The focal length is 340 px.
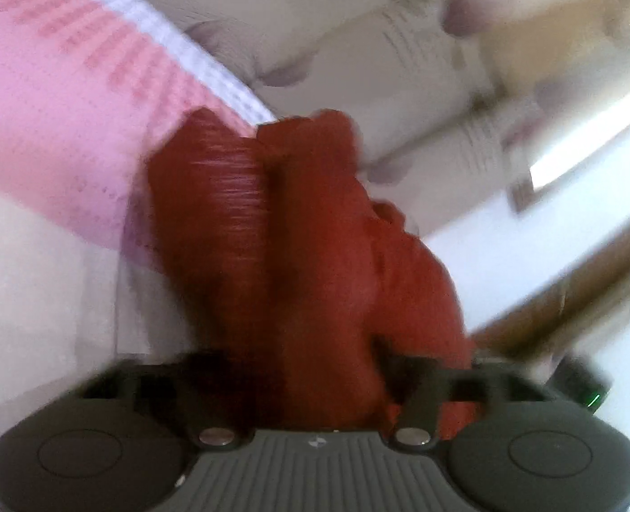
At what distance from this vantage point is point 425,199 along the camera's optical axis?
648 millimetres

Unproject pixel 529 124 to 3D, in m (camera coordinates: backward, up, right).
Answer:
(-0.520, 0.256, 0.417)

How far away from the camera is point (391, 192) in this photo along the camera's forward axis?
0.628 metres

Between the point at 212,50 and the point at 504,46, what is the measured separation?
1.516 ft

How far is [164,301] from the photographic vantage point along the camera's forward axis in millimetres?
139

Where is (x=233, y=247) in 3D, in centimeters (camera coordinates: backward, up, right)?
(-12.0, 0.3, -3.0)

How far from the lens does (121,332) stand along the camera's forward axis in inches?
4.48

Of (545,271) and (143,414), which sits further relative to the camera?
(545,271)

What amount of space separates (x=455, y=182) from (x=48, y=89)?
66.0 centimetres

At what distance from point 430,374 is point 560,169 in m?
0.901

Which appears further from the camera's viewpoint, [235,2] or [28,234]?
[235,2]

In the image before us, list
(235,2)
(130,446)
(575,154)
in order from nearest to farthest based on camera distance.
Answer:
(130,446), (235,2), (575,154)

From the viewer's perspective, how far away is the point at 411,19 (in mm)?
383

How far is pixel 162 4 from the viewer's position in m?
0.322

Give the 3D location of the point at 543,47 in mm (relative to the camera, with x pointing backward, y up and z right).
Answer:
(-408, 376, 411)

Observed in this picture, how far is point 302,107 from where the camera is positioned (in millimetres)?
478

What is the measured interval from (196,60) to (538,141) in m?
0.652

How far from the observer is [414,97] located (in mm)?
483

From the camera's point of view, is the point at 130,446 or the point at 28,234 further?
the point at 28,234

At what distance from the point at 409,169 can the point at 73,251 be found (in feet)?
1.881

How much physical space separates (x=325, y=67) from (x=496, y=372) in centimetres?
46.9

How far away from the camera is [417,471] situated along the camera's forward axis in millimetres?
49

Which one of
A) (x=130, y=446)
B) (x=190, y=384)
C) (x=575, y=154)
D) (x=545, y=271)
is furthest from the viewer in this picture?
(x=545, y=271)
